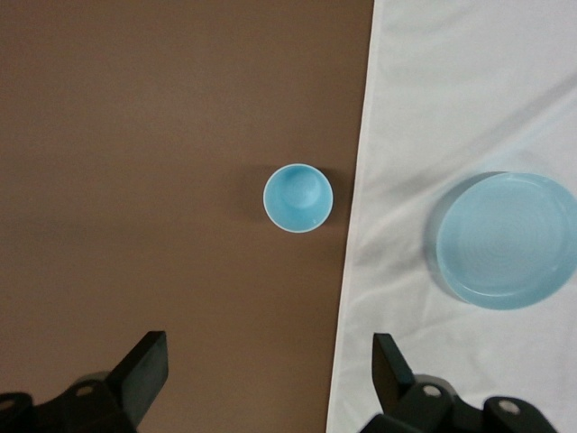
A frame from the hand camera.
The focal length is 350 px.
the blue cup real width = 3.3 inches
the blue plate range from camera = 18.1 inches
